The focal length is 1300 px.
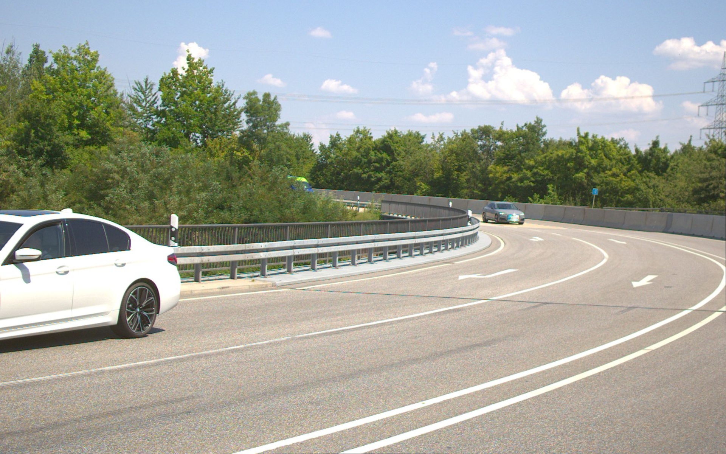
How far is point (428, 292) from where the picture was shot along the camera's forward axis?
2464 centimetres

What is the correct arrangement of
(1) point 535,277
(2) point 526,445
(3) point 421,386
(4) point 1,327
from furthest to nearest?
(1) point 535,277, (4) point 1,327, (3) point 421,386, (2) point 526,445

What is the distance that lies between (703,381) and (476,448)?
469cm

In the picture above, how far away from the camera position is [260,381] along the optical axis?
1204 cm

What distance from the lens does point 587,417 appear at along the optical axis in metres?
10.3

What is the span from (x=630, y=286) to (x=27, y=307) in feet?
54.9

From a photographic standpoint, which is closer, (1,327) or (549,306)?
(1,327)

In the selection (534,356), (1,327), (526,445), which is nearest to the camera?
(526,445)

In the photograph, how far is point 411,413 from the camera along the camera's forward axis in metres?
10.3

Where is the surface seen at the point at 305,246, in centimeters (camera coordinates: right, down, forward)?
(-115, 49, 2706)

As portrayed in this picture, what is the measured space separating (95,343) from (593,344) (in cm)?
606

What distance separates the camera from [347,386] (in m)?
11.8

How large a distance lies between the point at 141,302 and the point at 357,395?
189 inches

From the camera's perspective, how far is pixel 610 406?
10.9 m

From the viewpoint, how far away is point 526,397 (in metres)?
11.4

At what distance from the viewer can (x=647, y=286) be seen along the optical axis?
2769cm

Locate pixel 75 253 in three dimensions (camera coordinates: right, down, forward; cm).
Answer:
(-311, 34, 1412)

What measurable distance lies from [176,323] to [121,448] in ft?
23.8

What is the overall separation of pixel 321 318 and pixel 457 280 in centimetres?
994

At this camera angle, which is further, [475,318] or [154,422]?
[475,318]

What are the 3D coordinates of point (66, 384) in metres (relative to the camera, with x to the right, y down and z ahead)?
(-2.63, 1.44, 11.60)

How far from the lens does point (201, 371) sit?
1279cm

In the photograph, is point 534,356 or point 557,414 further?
point 534,356
